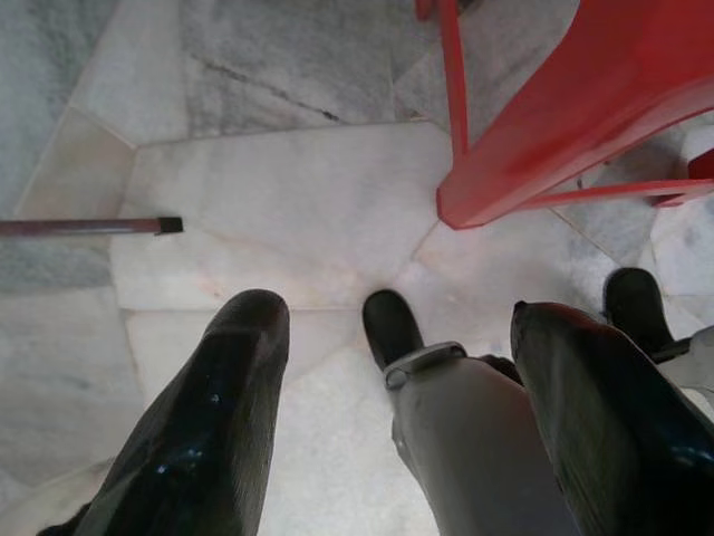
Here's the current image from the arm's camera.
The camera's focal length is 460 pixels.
In this image, the depth of point (610, 369) is roughly 2.7 in.
Point (76, 246) appears at a camera distance of 25.5 in.
From where the picture was taken, point (451, 35) is about 19.7 in away.
